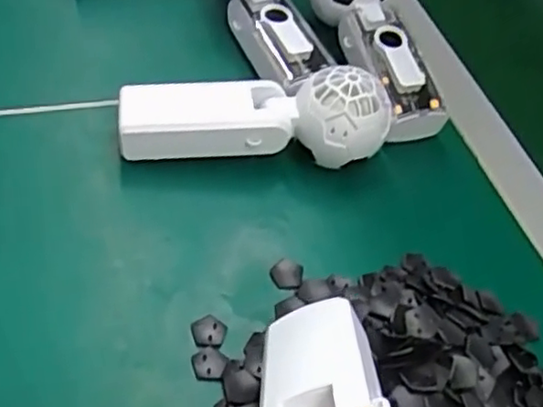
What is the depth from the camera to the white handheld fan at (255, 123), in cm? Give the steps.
Opposite edges: (119, 139), (392, 111)
True span parallel to the image plane: about 17.5 cm
Span in pixels = sqrt((392 - 119)^2 + (139 - 111)^2) = 274 px
Focal length: about 640 px
Depth = focal length * true span / span in pixels = 640 * 17.5 / 274 = 40.9 cm
